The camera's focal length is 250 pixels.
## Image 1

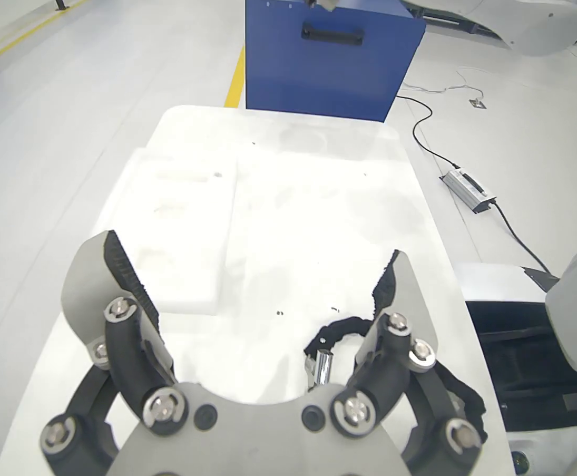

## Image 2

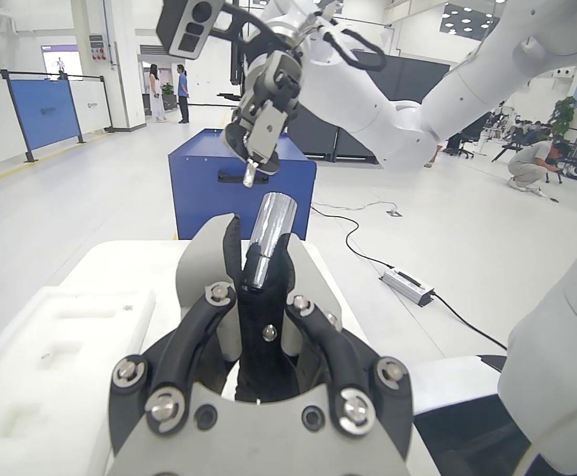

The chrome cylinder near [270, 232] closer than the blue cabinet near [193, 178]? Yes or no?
yes
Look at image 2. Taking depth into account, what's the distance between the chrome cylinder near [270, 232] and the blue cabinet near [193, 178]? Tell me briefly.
Looks like 63.0 centimeters.
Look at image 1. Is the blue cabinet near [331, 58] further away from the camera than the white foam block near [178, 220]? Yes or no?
yes
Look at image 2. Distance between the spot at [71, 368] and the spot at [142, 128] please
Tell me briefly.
It comes to 721.2 centimeters.
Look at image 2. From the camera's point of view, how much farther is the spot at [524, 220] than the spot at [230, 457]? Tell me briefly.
The gap is 285.3 centimeters.
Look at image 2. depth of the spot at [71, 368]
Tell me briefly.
About 29.8 centimeters.
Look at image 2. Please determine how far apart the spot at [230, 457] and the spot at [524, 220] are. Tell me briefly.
Close to 389.1 centimeters.
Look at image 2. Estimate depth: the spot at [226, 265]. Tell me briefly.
Looks like 9.9 centimeters.
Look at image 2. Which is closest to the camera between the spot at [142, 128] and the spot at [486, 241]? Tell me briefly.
The spot at [486, 241] is closer.
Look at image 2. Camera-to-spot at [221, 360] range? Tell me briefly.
Estimated at 8.4 centimeters.
